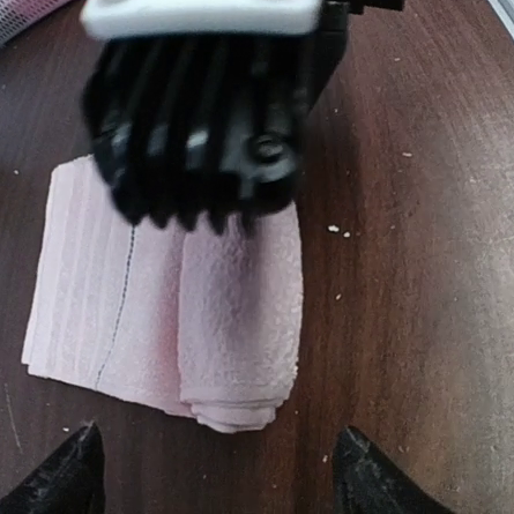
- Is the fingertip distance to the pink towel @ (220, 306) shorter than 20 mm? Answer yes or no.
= No.
